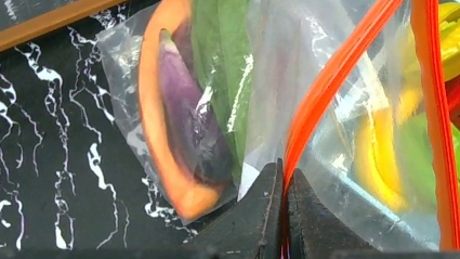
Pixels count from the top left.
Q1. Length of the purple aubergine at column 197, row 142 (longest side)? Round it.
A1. approx. 15 centimeters

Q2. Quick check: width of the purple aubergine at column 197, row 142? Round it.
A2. approx. 5 centimeters

